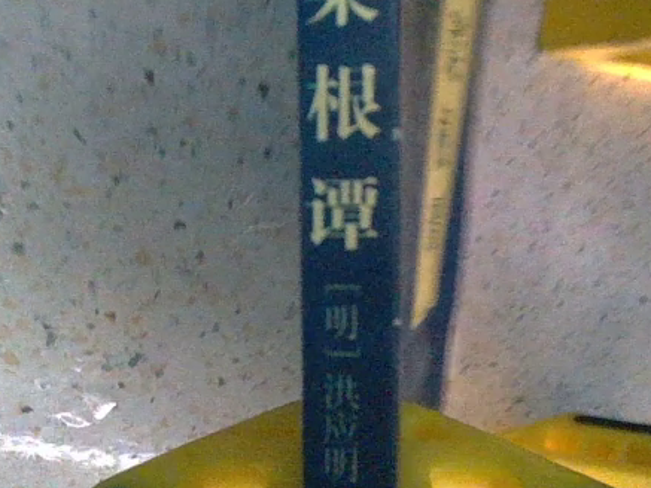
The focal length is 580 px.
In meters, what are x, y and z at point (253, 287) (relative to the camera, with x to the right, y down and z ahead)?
(-0.019, 0.012, 0.155)

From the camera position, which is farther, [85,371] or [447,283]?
[447,283]

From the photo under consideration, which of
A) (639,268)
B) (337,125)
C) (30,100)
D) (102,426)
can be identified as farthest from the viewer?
(639,268)

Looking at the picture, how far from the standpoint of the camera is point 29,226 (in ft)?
0.424

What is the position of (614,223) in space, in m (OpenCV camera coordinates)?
(0.108, -0.008, 0.213)

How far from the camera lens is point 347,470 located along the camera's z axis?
0.051 metres

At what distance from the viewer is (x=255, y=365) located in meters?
0.160

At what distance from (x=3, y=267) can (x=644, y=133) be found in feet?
0.697

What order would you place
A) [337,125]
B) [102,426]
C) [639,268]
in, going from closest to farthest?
[337,125] < [102,426] < [639,268]

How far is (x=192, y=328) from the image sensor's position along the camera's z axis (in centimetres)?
15.0

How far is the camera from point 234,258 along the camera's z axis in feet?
0.496

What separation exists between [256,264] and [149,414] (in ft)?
0.152

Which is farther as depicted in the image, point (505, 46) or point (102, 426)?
point (505, 46)

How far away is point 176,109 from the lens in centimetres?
13.8

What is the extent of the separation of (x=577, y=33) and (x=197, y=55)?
0.111 metres

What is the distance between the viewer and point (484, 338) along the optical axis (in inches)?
7.68

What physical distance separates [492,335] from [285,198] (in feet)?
0.297

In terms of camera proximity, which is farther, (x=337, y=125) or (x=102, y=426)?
(x=102, y=426)

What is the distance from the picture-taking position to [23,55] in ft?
0.400

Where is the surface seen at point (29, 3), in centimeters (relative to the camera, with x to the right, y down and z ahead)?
(-6.2, -5.0, 12.1)

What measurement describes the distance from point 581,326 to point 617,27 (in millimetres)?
111

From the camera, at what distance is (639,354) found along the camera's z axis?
235 millimetres

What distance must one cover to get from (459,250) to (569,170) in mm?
59
